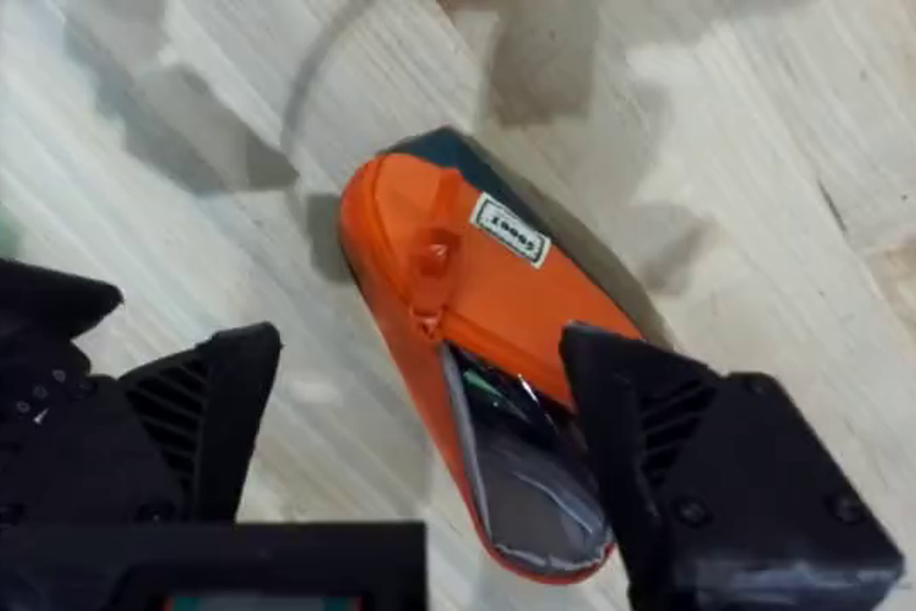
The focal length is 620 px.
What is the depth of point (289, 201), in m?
0.32
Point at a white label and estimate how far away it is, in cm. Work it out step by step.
Position in the image: (494, 218)
Endpoints: (475, 206), (545, 254)
Span in pixels = √((545 - 475)² + (254 - 206)²) = 85 px
Real span ≈ 3.7 cm
Distance = focal length × real span / span in pixels = 620 × 3.7 / 85 = 27.0 cm
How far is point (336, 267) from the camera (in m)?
0.33
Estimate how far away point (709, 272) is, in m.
0.31
